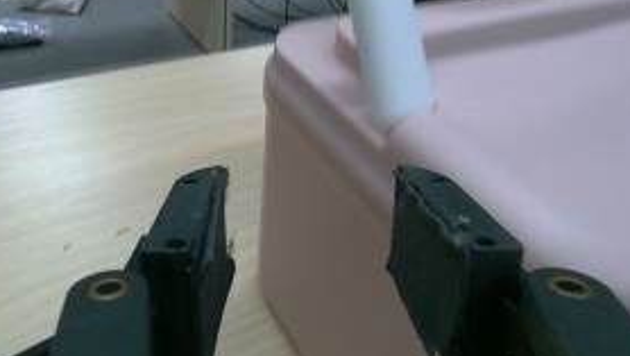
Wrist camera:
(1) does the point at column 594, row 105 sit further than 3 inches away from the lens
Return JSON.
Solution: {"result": true}
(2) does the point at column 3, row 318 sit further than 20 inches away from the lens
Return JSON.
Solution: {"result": false}
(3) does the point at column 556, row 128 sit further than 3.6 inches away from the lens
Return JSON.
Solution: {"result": true}
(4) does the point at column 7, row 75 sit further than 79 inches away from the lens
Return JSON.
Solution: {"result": false}
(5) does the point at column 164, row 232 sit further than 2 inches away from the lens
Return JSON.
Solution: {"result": true}
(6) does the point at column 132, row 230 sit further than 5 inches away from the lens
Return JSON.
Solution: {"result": true}
